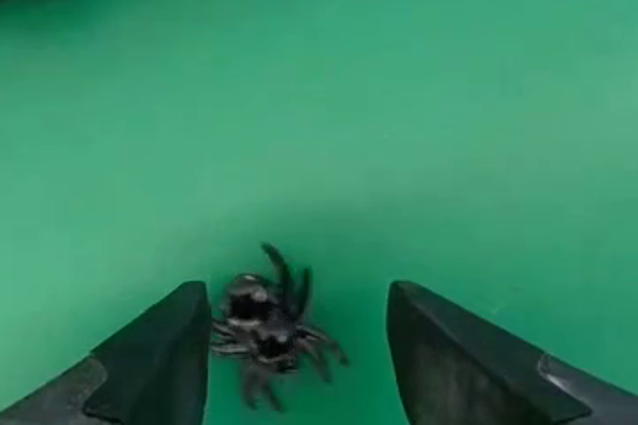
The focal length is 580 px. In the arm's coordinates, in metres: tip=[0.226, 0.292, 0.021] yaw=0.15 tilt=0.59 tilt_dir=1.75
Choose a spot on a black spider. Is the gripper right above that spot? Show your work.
Black spider: at (271, 331)
Spot straight below the gripper: (298, 309)
Offset right in the picture ≈ -0.005 m
Offset up in the picture ≈ -0.004 m
Picture right, in the arm's axes = (cos(yaw), sin(yaw)) = (cos(0.15), sin(0.15)) = (0.989, 0.149)
Picture up, in the arm's axes = (-sin(yaw), cos(yaw)) = (-0.149, 0.989)
Move = offset right * picture right + offset up * picture up = -0.005 * (0.989, 0.149) + (-0.004) * (-0.149, 0.989) = (-0.004, -0.005) m
Target = tip + move = (0.226, 0.292) + (-0.004, -0.005) = (0.222, 0.287) m
Distance to move = sqrt((-0.004)^2 + (-0.005)^2) = 0.006 m
Lined up (within 0.02 m)? 0.006 < 0.02, so yes
